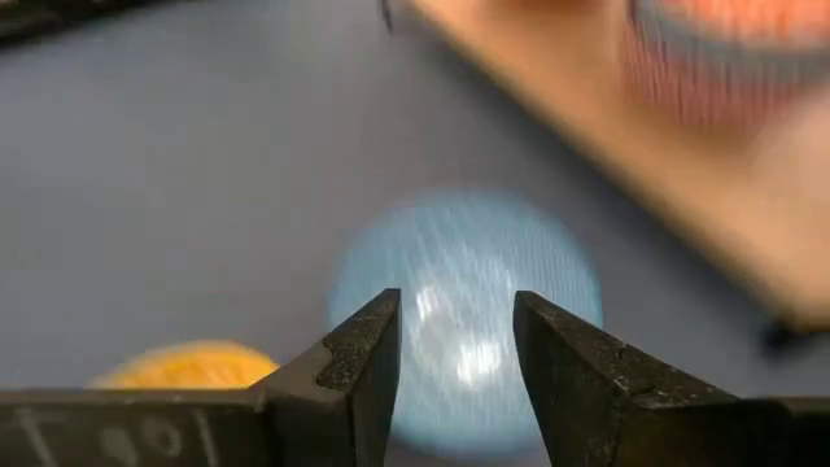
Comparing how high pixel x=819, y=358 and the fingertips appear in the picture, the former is lower.
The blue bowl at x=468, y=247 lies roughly 12 cm from the fingertips.
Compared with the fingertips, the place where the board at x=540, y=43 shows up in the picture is higher.
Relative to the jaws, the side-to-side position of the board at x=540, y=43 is 8 cm right.
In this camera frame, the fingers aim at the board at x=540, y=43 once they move up.
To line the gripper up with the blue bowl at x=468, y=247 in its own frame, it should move 2 cm right and 3 cm down.
